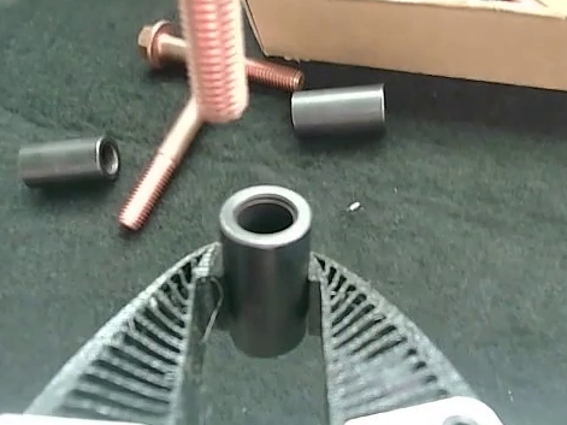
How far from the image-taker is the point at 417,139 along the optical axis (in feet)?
0.675

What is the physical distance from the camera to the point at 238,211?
0.115m

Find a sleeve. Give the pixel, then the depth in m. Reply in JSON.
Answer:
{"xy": [264, 255], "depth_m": 0.109}

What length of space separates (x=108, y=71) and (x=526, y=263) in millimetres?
201

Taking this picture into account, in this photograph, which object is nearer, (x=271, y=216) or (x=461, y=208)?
(x=271, y=216)

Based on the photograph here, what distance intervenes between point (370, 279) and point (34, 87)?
190mm

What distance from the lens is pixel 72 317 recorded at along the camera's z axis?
206 mm

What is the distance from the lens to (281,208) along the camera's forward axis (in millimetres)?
118

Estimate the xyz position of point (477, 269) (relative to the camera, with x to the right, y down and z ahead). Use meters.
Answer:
(0.064, 0.019, 0.179)

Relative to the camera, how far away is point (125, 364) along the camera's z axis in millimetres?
93

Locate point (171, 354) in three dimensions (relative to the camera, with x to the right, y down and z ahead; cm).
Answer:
(-1.9, 2.4, 9.5)

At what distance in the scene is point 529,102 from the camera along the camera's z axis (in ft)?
0.662

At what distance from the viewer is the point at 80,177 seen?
0.729 ft

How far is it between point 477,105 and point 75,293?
0.169m

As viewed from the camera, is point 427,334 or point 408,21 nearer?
point 427,334

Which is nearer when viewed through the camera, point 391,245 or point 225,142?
point 391,245

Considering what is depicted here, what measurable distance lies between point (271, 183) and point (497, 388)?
105mm

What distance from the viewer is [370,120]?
201mm
